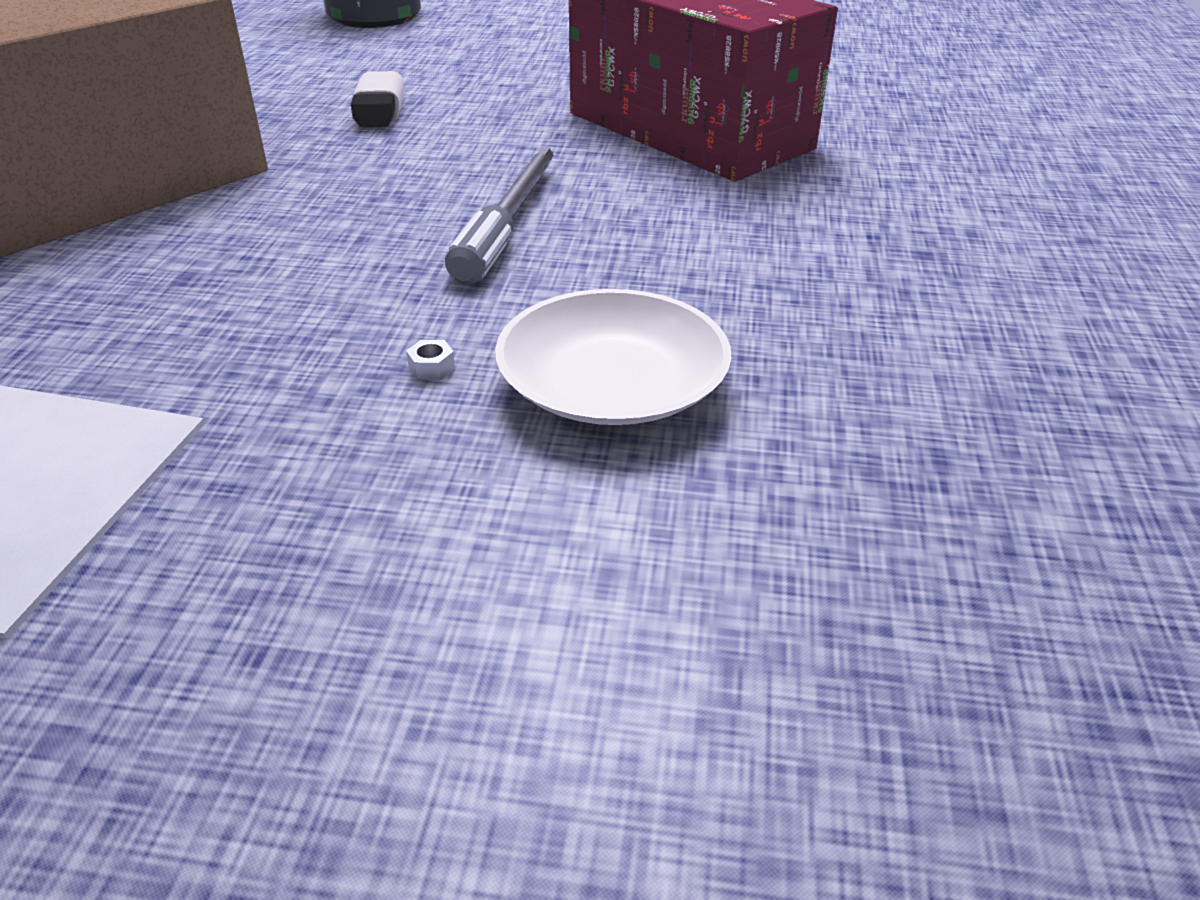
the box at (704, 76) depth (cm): 51.0
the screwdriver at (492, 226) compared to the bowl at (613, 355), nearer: bowl
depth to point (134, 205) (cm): 48.8
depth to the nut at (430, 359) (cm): 37.5
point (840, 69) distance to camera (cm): 67.6
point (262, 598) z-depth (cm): 28.9
